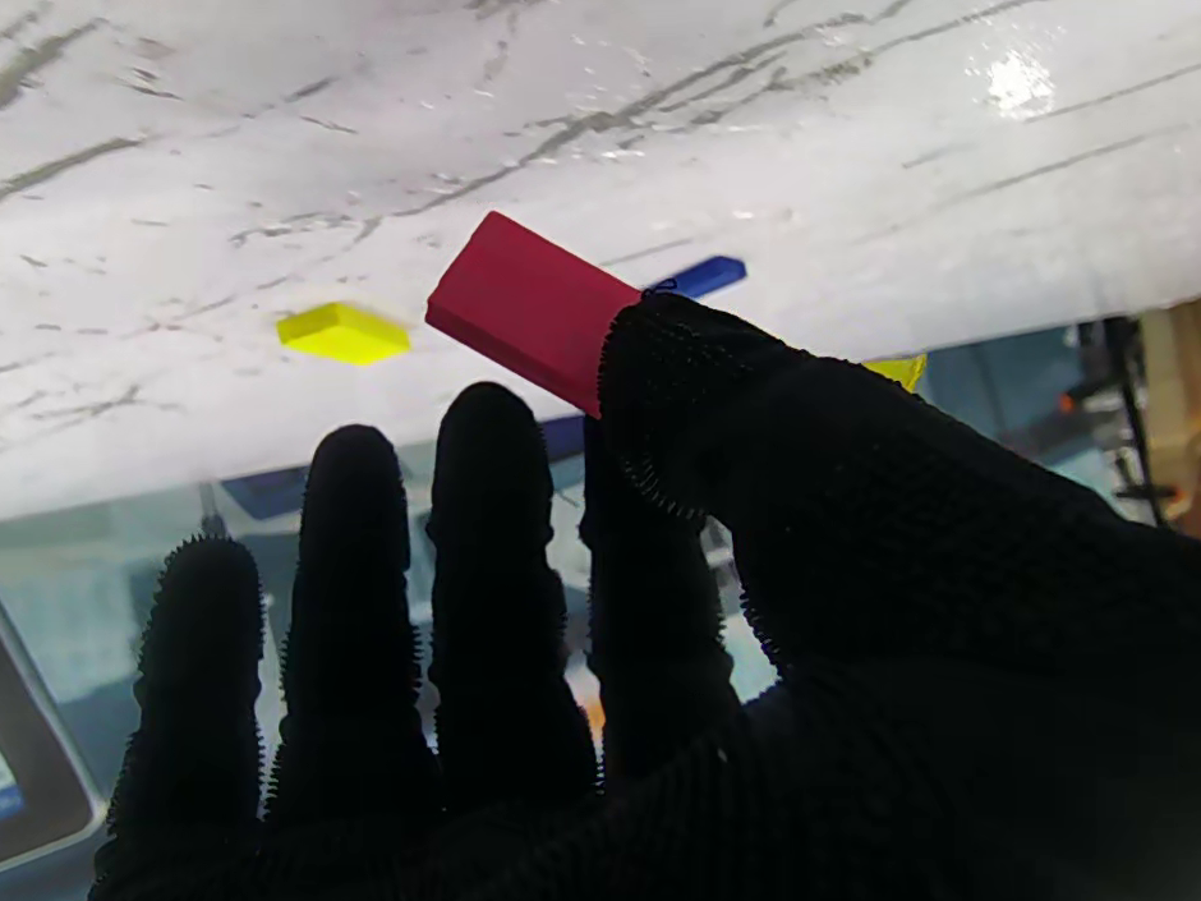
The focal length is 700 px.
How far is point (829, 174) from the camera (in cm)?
16.3
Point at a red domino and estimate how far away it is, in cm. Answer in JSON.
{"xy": [528, 304], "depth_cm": 10.9}
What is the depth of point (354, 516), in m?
0.124
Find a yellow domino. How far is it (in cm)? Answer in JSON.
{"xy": [340, 334], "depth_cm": 18.5}
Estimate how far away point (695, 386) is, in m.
0.084
